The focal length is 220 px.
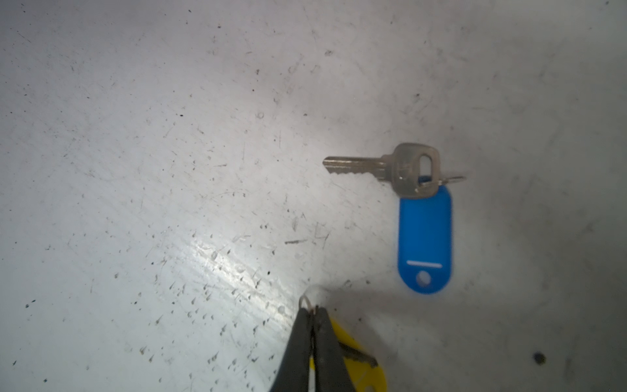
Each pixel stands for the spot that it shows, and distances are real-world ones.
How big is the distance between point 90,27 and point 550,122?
278mm

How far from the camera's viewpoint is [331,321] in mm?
105

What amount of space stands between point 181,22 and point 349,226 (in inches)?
6.20

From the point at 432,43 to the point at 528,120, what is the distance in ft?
0.182

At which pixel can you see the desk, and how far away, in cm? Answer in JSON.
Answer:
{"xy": [152, 136], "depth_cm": 13.5}

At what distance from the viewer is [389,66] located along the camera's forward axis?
0.113 m

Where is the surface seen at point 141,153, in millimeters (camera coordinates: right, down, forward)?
(-105, -23, 135)

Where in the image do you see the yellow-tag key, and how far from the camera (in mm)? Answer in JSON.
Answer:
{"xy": [346, 339], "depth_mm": 102}

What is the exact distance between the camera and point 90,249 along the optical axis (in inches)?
5.29

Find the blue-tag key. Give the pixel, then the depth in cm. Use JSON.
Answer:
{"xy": [425, 234], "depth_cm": 10.0}

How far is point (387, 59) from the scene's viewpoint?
0.373 feet

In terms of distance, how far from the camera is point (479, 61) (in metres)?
0.106

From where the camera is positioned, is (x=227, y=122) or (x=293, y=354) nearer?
(x=293, y=354)

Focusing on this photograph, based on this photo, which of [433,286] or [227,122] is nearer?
[433,286]

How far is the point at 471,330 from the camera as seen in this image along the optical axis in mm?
95

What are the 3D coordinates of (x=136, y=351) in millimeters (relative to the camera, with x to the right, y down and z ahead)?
(-98, 83, 122)

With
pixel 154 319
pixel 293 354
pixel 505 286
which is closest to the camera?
pixel 293 354

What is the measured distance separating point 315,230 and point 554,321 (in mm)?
105

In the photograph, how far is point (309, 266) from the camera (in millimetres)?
110

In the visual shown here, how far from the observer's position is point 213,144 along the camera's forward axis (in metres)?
0.126
